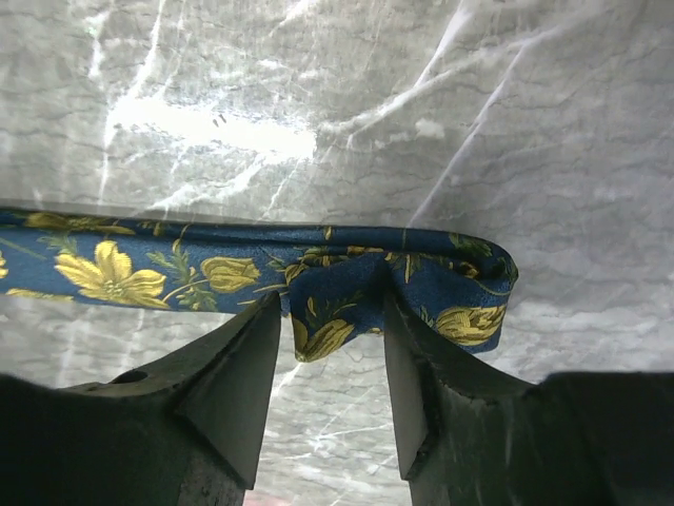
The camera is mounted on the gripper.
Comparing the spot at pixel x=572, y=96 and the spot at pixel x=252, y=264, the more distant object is the spot at pixel x=252, y=264.
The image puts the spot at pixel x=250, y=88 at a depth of 13 cm.
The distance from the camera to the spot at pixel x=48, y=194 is 16 cm.
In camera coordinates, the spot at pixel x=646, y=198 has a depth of 13 cm.
